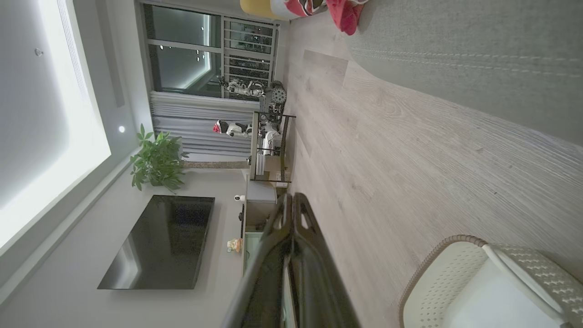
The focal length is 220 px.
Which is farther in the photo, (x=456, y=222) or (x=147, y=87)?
(x=147, y=87)

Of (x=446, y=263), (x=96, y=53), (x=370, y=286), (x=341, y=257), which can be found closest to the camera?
(x=446, y=263)

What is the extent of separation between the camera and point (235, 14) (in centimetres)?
318.8

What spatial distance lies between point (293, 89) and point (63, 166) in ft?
9.395

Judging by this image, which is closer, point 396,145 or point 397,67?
point 397,67

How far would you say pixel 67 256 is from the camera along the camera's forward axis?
217.4 centimetres

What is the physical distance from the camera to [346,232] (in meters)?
1.141

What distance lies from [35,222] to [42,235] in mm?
176

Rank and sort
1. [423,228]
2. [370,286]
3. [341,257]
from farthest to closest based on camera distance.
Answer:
[341,257] → [370,286] → [423,228]

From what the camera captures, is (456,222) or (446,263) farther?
(456,222)

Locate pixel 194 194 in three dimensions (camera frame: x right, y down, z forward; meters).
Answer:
(-1.299, 0.405, 3.067)

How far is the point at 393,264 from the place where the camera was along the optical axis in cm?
77.0

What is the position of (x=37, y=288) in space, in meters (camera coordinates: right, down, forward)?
(-2.220, 1.078, 1.883)

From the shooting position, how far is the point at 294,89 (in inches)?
107.86

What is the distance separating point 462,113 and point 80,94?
3.852 metres

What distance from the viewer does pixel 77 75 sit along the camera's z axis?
2.651m

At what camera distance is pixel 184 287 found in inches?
78.06

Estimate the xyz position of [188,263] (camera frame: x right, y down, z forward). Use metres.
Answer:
(-0.983, 0.941, 2.181)

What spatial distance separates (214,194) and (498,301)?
10.025ft

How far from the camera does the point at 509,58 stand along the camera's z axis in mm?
136

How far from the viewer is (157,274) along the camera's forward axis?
2068 mm

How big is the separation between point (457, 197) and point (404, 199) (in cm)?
19.3

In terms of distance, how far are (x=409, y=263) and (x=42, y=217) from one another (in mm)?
3352
